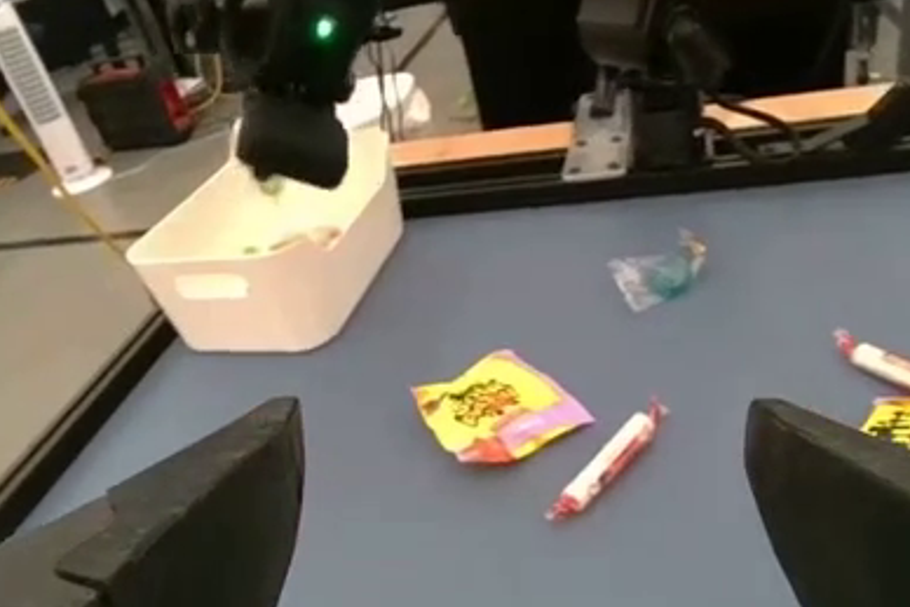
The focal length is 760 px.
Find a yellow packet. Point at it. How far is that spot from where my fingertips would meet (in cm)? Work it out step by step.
Where the fingertips would meet: pixel (531, 446), depth ~ 11.0 cm
Yellow packet: pixel (493, 413), depth ~ 40.6 cm
Forward = object depth - fingertip depth = 40.6 - 11.0 = 29.6 cm
Right of the fingertips ~ 0.7 cm
Down from the fingertips ~ 3.4 cm
Straight-line distance = sqrt(forward**2 + right**2 + down**2) = sqrt(29.6**2 + 0.7**2 + 3.4**2) = 29.8 cm
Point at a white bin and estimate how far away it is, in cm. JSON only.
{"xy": [270, 298], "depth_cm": 49.0}
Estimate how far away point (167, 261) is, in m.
0.49
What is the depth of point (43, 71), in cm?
348.9
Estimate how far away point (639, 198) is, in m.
0.59
